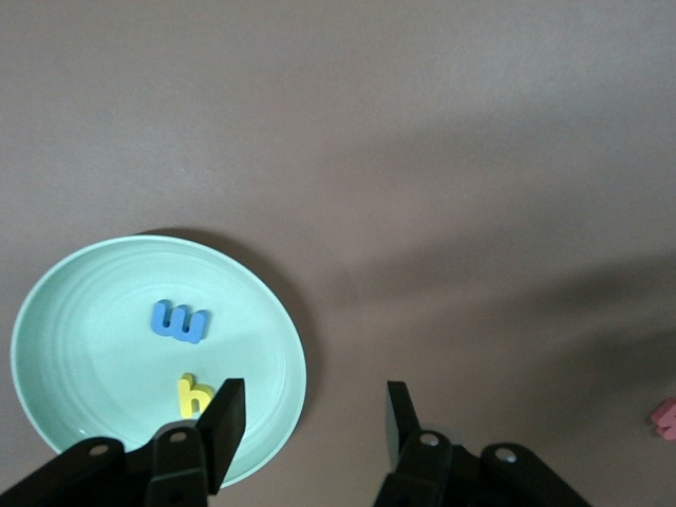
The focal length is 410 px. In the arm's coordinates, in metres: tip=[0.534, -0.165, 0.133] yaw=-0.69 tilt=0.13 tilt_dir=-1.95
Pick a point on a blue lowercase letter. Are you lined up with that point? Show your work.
Blue lowercase letter: pixel (180, 320)
Where the gripper would land: (319, 304)
Error right in the image ≈ -0.099 m
Error up in the image ≈ -0.007 m
Image right, in the arm's axes = (cos(yaw), sin(yaw)) = (cos(-0.69), sin(-0.69)) = (0.771, -0.637)
Image up, in the arm's axes = (-sin(yaw), cos(yaw)) = (0.637, 0.771)
Move = error right * image right + error up * image up = -0.099 * (0.771, -0.637) + (-0.007) * (0.637, 0.771) = (-0.081, 0.058) m
New position = tip + move = (0.534, -0.165) + (-0.081, 0.058) = (0.453, -0.107) m
Distance to move = sqrt((-0.081)^2 + 0.058^2) = 0.100 m
Lined up (within 0.02 m)? 0.100 >= 0.02, so no
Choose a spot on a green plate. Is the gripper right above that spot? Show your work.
Green plate: pixel (85, 316)
Where the gripper would land: (319, 304)
Error right in the image ≈ -0.168 m
Error up in the image ≈ -0.004 m
Image right, in the arm's axes = (cos(yaw), sin(yaw)) = (cos(-0.69), sin(-0.69)) = (0.771, -0.637)
Image up, in the arm's axes = (-sin(yaw), cos(yaw)) = (0.637, 0.771)
Move = error right * image right + error up * image up = -0.168 * (0.771, -0.637) + (-0.004) * (0.637, 0.771) = (-0.132, 0.104) m
New position = tip + move = (0.534, -0.165) + (-0.132, 0.104) = (0.402, -0.061) m
Distance to move = sqrt((-0.132)^2 + 0.104^2) = 0.168 m
Lined up (within 0.02 m)? 0.168 >= 0.02, so no
